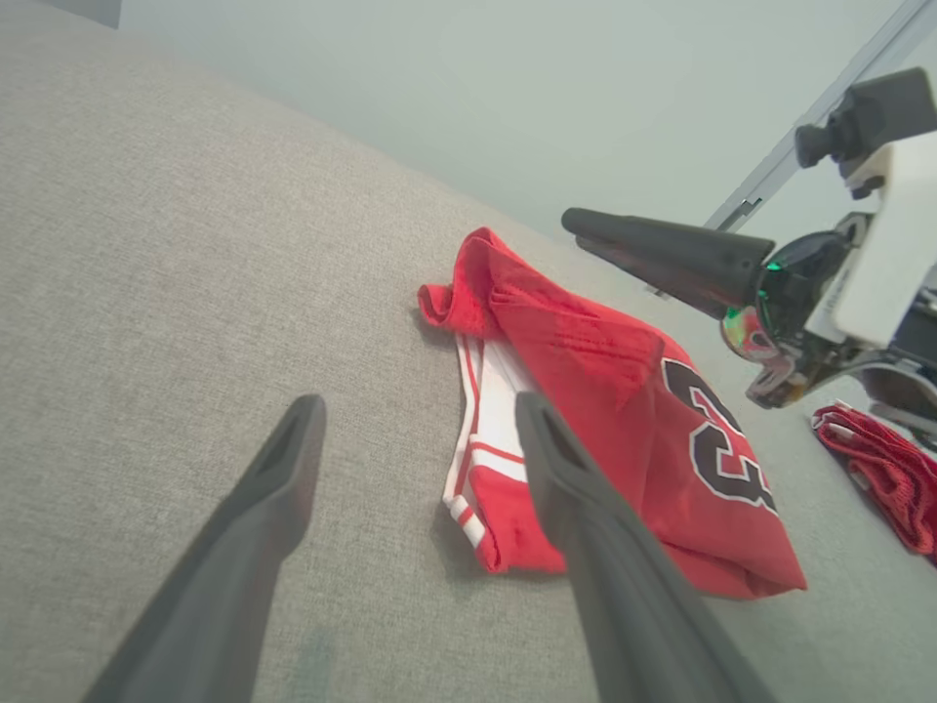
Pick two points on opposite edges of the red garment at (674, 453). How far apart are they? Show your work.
True size ≈ 25.3 cm
Edge pixels: (463, 244), (804, 582)
Size in the image = √((804 - 463)² + (582 - 244)²) = 480 px
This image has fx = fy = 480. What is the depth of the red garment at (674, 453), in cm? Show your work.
Distance from the camera = focal length · true size / size in the image = 480 · 25.3 / 480 = 25.3 cm
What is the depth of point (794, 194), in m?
0.774
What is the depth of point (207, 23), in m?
0.655
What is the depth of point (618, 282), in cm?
49.2
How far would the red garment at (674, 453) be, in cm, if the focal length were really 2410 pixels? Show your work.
Distance from the camera = focal length · true size / size in the image = 2410 · 25.3 / 480 = 127.0 cm
